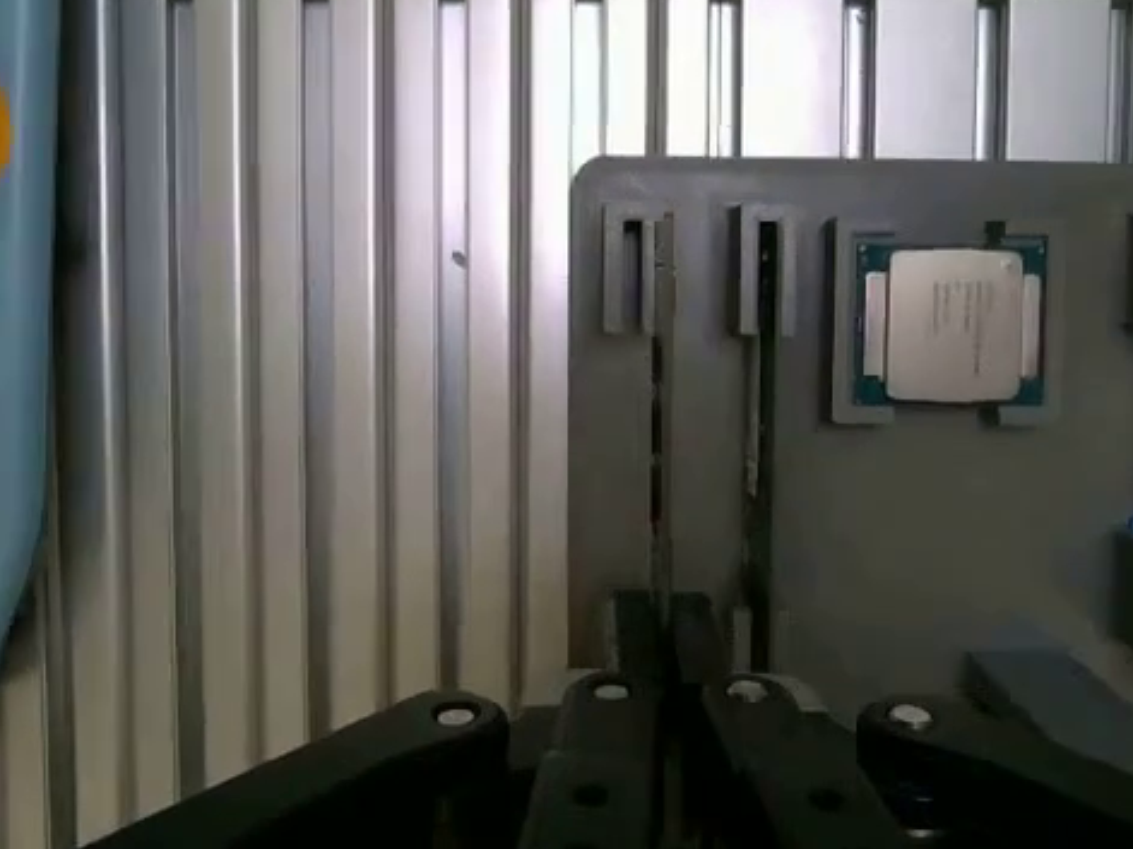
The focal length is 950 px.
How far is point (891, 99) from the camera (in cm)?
27.8
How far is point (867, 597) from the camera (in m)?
0.276
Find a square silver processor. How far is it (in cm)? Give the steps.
Location: (958, 304)
Edges: (962, 248), (962, 402)
Size in pixels = 402 - 248 = 154 px
Physical size ≈ 4.2 cm
Depth = focal length · physical size / size in pixels = 950 · 4.2 / 154 = 25.9 cm
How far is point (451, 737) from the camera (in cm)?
9.5
